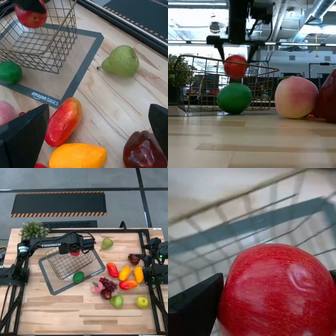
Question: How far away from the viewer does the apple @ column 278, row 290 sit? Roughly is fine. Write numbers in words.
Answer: three inches

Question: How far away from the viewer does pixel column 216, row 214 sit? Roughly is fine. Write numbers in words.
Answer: ten inches

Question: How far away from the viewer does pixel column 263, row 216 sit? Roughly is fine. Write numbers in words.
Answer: ten inches

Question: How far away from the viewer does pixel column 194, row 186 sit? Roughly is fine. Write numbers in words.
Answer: eleven inches

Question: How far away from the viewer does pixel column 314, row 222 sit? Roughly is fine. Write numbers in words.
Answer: ten inches

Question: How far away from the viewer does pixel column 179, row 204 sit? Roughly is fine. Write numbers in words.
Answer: eleven inches

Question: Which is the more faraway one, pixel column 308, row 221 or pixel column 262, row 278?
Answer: pixel column 308, row 221

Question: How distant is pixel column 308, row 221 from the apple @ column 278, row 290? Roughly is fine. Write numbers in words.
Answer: eight inches

